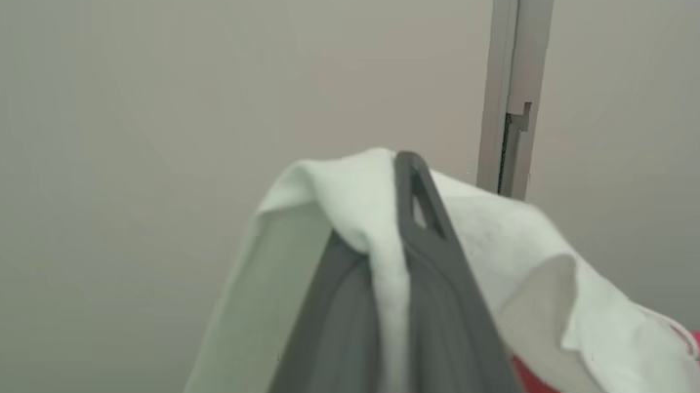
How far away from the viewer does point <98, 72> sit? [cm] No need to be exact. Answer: 45
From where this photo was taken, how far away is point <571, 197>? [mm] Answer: 559
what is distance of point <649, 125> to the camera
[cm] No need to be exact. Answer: 53
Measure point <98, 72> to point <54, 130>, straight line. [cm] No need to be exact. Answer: 7
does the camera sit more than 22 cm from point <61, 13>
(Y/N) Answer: Y
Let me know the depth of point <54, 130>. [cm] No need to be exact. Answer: 47
